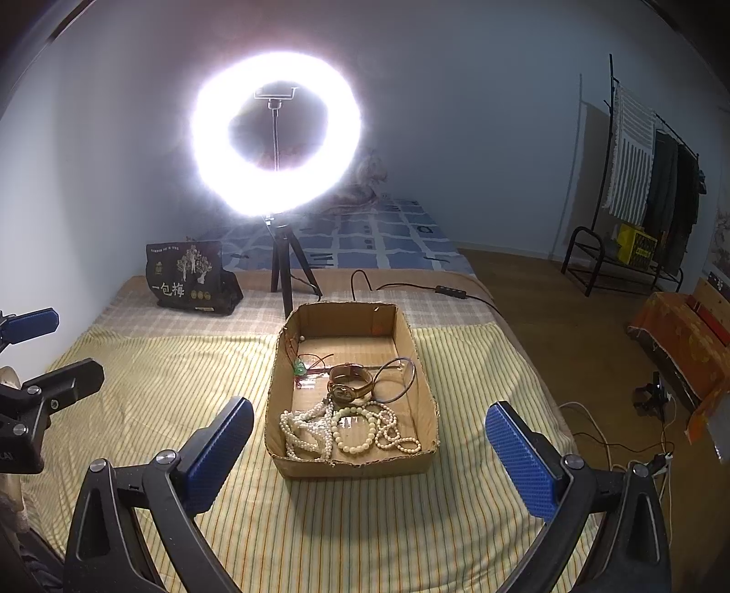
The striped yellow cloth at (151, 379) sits 0.36 meters from the camera.
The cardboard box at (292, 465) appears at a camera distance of 0.23 meters.
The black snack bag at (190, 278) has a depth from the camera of 0.49 meters.
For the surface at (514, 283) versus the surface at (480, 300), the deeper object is the surface at (514, 283).
